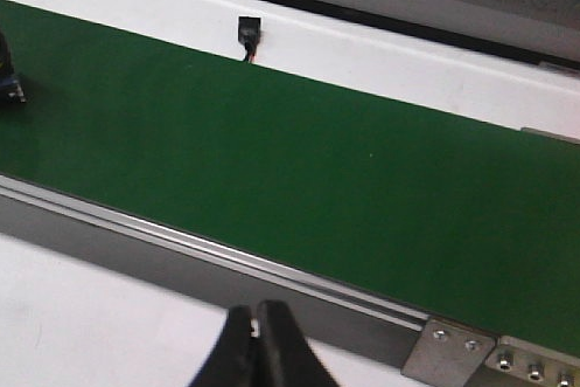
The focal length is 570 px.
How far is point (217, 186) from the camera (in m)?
0.332
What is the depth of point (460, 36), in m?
0.531
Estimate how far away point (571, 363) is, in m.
0.269
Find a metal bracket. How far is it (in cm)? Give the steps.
Position in the image: (448, 352)
Opposite edges: (418, 340), (475, 369)
Size in the image = sqrt((475 - 418)^2 + (369 - 340)^2) = 64 px
Real size ≈ 3.3 cm
Depth = focal length * real size / size in the image = 570 * 3.3 / 64 = 29.4 cm
